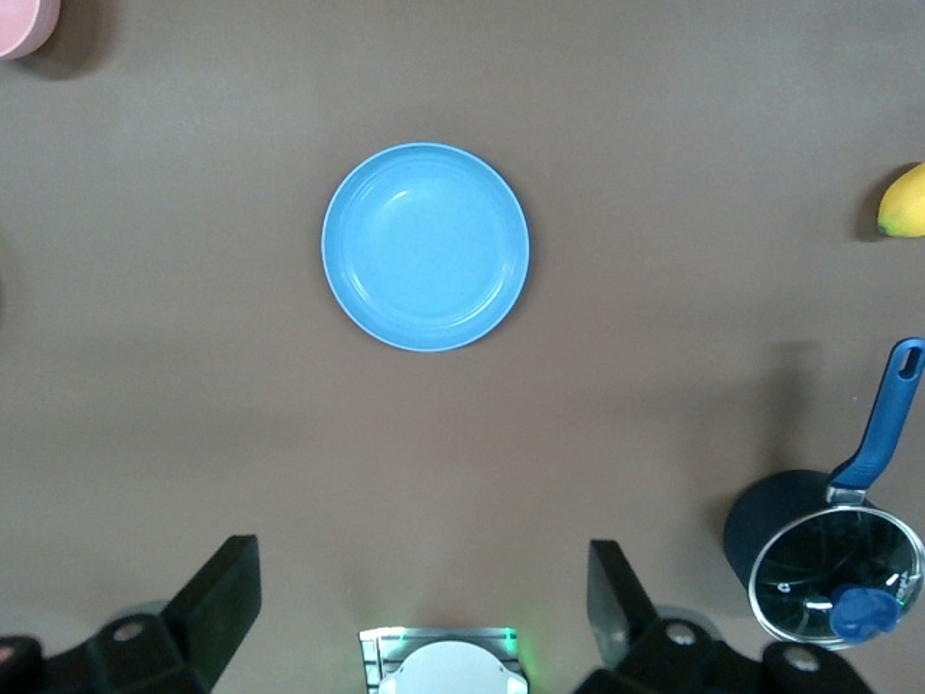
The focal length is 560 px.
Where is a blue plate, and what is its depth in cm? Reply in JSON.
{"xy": [425, 242], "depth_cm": 54.8}
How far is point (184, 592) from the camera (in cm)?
12.1
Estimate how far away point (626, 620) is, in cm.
11.4
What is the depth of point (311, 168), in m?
0.54
